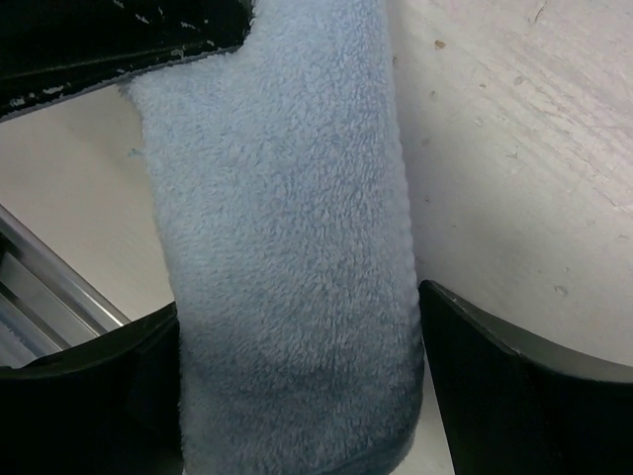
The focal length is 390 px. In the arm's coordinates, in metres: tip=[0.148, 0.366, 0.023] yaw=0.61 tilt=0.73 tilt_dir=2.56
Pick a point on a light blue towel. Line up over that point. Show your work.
Light blue towel: at (273, 152)
Going straight down, the gripper lands at: (320, 290)
Error right in the image: about 0.002 m
Error up in the image: about 0.050 m
Image right, in the arm's axes = (cos(yaw), sin(yaw)) = (cos(0.61), sin(0.61)) = (0.820, 0.573)
Image up, in the arm's axes = (-sin(yaw), cos(yaw)) = (-0.573, 0.820)
Move = error right * image right + error up * image up = 0.002 * (0.820, 0.573) + 0.050 * (-0.573, 0.820) = (-0.027, 0.042) m
Target = tip + move = (0.148, 0.366) + (-0.027, 0.042) = (0.121, 0.408) m
Length of the move = sqrt((-0.027)^2 + 0.042^2) = 0.050 m
Lined up before moving (within 0.02 m)? 0.050 >= 0.02, so no
